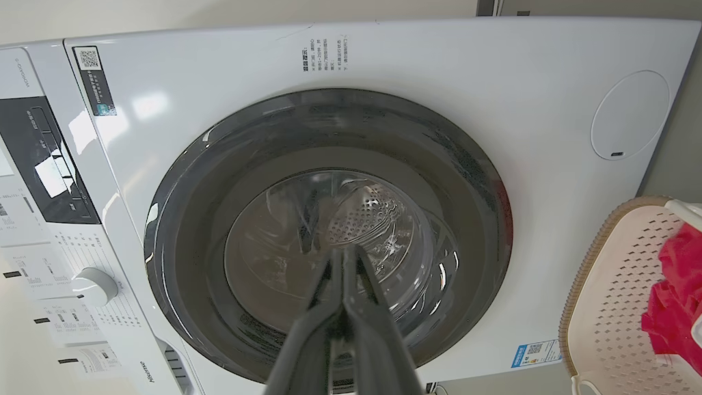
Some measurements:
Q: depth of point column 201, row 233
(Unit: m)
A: 0.429 meters
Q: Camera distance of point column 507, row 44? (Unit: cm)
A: 39.3 centimeters
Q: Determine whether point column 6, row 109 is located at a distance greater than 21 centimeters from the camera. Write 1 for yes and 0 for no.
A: 1
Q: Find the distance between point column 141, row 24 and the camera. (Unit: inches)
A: 30.9 inches
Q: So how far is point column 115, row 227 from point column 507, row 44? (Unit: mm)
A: 532 millimeters
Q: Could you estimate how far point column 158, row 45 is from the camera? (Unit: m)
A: 0.352 meters
